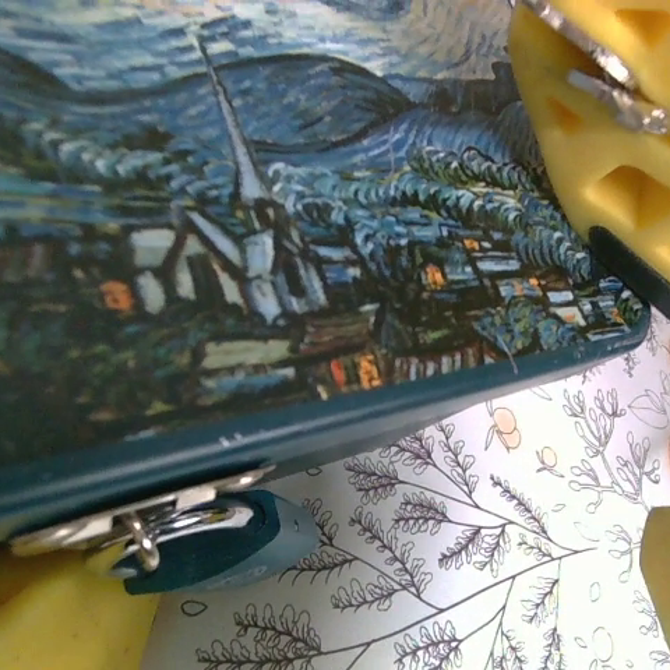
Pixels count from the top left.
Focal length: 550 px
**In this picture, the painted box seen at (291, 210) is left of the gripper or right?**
It's left for the painted box seen at (291, 210).

